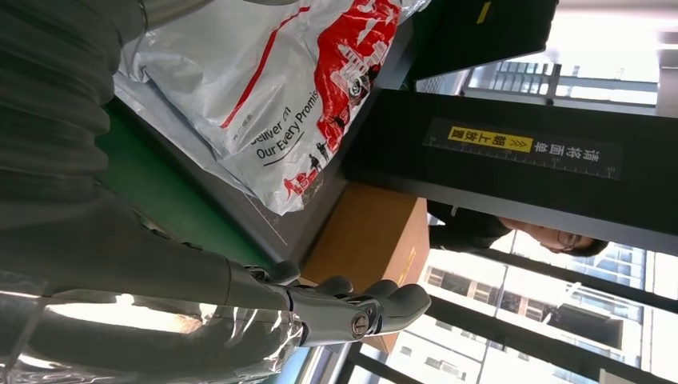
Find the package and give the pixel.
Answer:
[264,89]

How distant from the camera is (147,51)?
0.164m

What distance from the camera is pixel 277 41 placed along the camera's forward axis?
0.195 metres

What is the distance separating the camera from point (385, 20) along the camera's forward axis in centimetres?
25.8

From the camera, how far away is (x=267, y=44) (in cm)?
19.1
